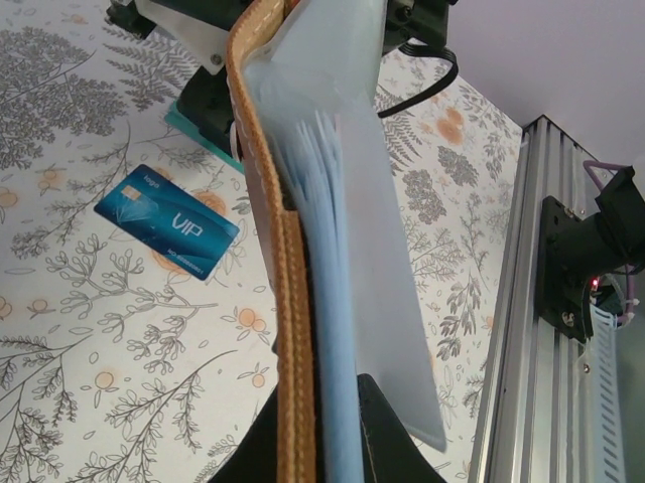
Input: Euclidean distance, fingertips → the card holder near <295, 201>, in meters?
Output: ~0.045 meters.
